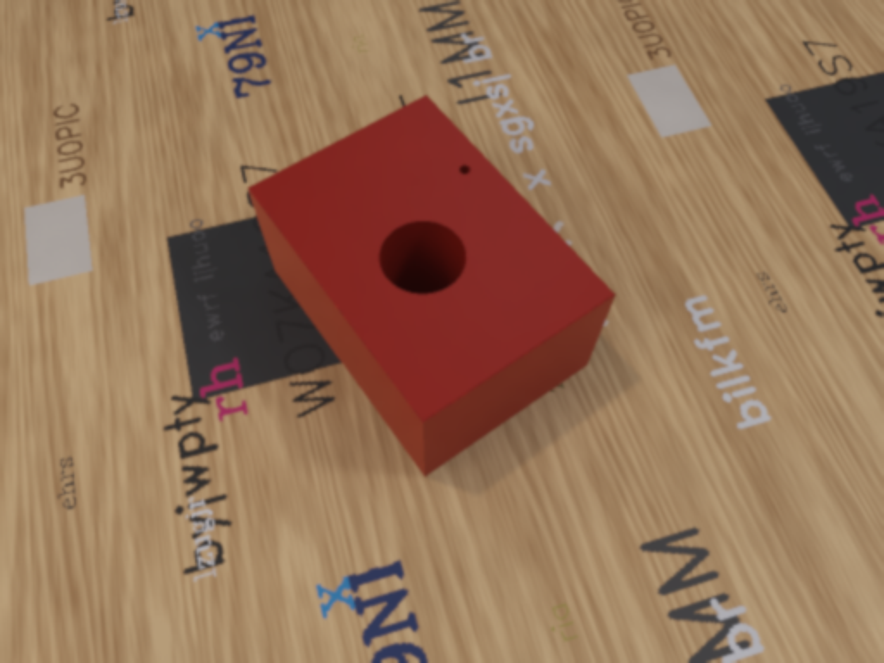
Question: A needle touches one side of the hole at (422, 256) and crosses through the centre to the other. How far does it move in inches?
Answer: Approx. 1.2 inches.

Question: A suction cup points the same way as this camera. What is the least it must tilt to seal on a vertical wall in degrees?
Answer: Approx. 62°.

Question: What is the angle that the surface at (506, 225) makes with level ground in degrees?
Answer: Approx. 0°.

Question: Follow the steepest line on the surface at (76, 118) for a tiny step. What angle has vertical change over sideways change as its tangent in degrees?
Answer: Approx. 0°.

